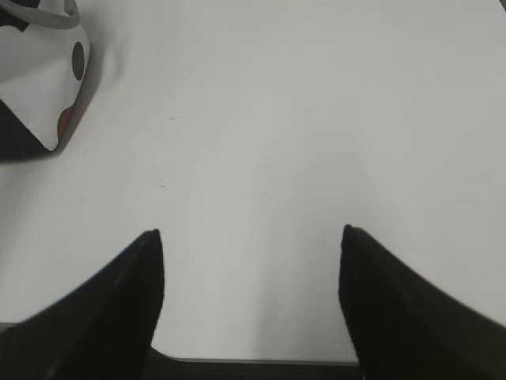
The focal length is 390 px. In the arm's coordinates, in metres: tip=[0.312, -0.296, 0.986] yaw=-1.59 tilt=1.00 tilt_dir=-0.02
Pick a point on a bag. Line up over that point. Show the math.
Bag: pixel (44, 43)
Where the gripper would land: (249, 361)
Error right in the picture ≈ -0.216 m
Error up in the picture ≈ 0.308 m
Picture right, in the arm's axes = (cos(yaw), sin(yaw)) = (cos(-1.59), sin(-1.59)) = (-0.019, -1.000)
Picture up, in the arm's axes = (-sin(yaw), cos(yaw)) = (1.000, -0.019)
Move = error right · picture right + error up · picture up = -0.216 · (-0.019, -1.000) + 0.308 · (1.000, -0.019) = (0.312, 0.210) m
Goal = tip + move = (0.312, -0.296) + (0.312, 0.210) = (0.624, -0.086) m
Length of the move = √(0.312² + 0.210²) = 0.376 m
Lined up before the move (within 0.02 m)? 0.376 ≥ 0.02, so no
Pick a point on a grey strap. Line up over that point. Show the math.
Grey strap: pixel (30, 15)
Where the gripper would land: (249, 361)
Error right in the picture ≈ -0.213 m
Error up in the picture ≈ 0.303 m
Picture right, in the arm's axes = (cos(yaw), sin(yaw)) = (cos(-1.59), sin(-1.59)) = (-0.019, -1.000)
Picture up, in the arm's axes = (-sin(yaw), cos(yaw)) = (1.000, -0.019)
Move = error right · picture right + error up · picture up = -0.213 · (-0.019, -1.000) + 0.303 · (1.000, -0.019) = (0.307, 0.207) m
Goal = tip + move = (0.312, -0.296) + (0.307, 0.207) = (0.619, -0.089) m
Length of the move = √(0.307² + 0.207²) = 0.370 m
Lined up before the move (within 0.02 m)? 0.370 ≥ 0.02, so no
